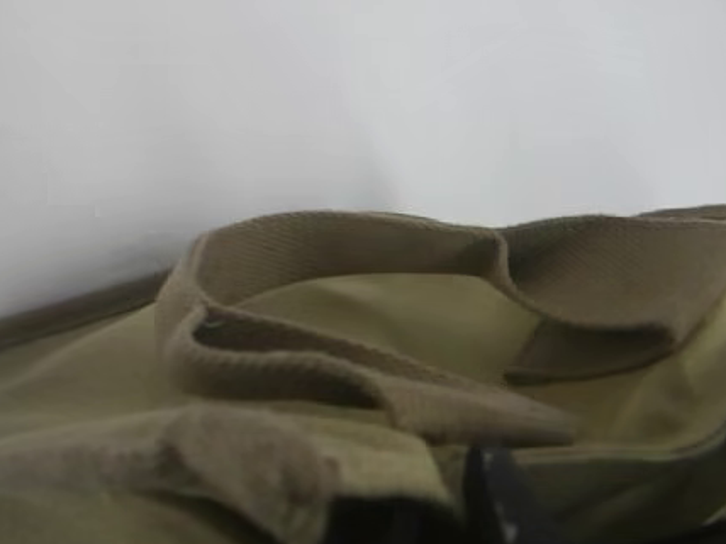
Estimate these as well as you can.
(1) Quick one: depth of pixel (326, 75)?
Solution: 315 mm or so.
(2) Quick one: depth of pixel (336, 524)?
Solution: 92 mm or so.
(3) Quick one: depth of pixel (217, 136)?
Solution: 279 mm or so.
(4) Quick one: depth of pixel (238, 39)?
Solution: 292 mm or so.
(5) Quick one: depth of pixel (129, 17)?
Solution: 266 mm or so.
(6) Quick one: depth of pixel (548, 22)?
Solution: 418 mm or so.
